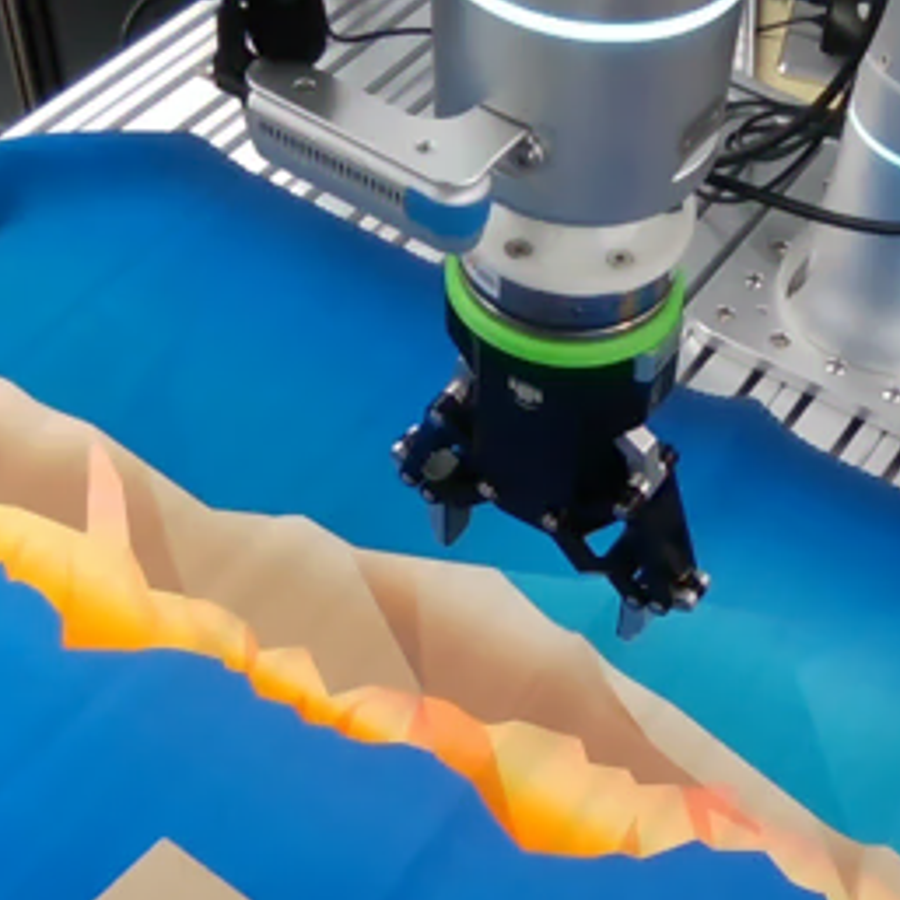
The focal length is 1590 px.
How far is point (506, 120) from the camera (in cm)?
49.5
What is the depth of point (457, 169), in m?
0.528
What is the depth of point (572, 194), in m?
0.511
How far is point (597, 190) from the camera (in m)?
0.510
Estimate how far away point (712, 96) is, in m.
0.506
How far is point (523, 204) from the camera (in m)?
0.517
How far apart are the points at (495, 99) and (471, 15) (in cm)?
2.6
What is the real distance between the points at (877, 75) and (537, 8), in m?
0.597
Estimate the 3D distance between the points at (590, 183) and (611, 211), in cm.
1.4
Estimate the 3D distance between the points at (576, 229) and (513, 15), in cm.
7.5
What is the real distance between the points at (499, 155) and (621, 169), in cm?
4.0
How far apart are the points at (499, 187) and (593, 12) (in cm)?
7.6
